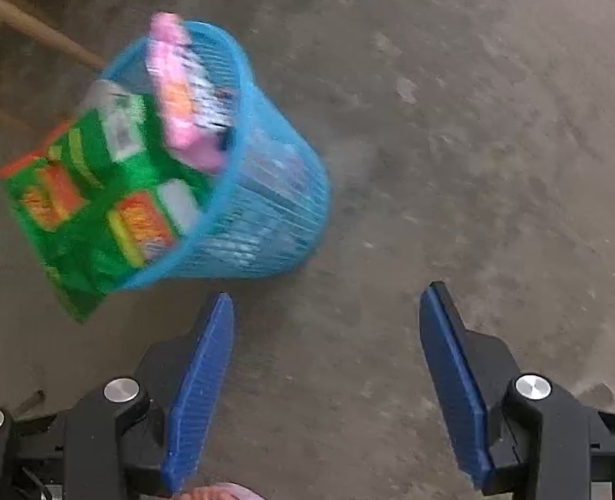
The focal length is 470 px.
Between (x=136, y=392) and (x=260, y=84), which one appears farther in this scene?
(x=260, y=84)

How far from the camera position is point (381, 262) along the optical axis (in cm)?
50.2

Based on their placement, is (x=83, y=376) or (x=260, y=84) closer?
(x=260, y=84)

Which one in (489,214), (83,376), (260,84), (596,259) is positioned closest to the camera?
(596,259)

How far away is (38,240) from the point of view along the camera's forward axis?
404mm

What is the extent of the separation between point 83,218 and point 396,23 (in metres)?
0.436

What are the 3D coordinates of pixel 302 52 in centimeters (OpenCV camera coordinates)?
(-0.8, -26.7, 60.5)

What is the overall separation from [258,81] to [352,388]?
42.3 centimetres

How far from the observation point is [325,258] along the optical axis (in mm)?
536

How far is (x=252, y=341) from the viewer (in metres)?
0.565

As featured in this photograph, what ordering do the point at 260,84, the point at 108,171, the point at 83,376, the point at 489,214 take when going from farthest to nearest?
1. the point at 83,376
2. the point at 260,84
3. the point at 489,214
4. the point at 108,171

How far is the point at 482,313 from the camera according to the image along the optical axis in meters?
0.443

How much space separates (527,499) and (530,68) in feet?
1.653

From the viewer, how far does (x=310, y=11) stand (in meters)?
0.614

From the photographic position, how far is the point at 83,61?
757 millimetres

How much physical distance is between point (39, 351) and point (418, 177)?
75.4 cm

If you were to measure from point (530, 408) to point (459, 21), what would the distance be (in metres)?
0.540

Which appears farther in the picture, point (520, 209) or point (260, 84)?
point (260, 84)

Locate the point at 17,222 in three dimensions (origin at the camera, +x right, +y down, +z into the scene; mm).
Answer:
(-648, -40, 916)

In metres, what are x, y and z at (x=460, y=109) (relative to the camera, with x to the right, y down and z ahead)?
(0.168, -0.151, 0.484)

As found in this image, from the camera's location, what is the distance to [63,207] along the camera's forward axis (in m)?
0.376

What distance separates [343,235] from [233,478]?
13.26 inches

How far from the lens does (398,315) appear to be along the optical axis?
0.485 meters
